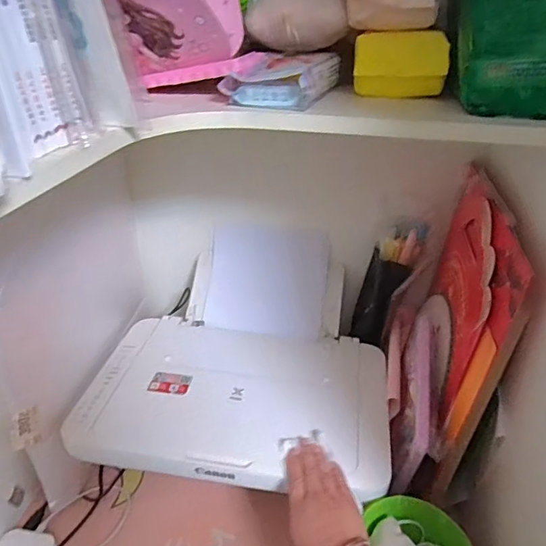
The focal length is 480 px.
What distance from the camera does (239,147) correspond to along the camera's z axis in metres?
0.89

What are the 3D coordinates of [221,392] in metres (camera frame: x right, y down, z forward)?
(-0.073, 0.170, 0.687)

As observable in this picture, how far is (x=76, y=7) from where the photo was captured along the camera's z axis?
358 millimetres

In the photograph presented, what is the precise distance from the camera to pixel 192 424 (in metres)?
0.65

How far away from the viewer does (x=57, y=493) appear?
0.68 metres

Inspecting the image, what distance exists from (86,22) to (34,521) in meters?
0.63

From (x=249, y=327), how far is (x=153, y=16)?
1.734 ft

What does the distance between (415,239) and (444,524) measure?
389mm

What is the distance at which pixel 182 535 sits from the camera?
64.8cm

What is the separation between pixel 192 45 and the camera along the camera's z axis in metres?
0.52

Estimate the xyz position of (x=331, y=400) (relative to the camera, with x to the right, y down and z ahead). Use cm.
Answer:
(8.2, 17.9, 67.8)

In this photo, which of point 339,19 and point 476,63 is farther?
point 339,19

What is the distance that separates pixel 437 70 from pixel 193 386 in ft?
1.69

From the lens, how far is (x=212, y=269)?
35.55 inches

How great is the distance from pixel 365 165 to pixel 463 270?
29.2 cm

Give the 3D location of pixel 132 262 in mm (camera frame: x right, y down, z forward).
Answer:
(-258, -19, 888)

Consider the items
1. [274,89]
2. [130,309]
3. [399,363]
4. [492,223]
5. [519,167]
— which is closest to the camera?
[274,89]

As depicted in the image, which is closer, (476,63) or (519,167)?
(476,63)

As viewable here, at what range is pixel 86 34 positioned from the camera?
37.2 centimetres

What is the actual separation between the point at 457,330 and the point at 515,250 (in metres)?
0.15

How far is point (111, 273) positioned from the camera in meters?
0.85

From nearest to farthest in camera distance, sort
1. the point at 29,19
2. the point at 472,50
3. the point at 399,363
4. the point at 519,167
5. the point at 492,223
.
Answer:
the point at 29,19 → the point at 472,50 → the point at 492,223 → the point at 519,167 → the point at 399,363

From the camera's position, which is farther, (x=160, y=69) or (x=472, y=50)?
(x=160, y=69)
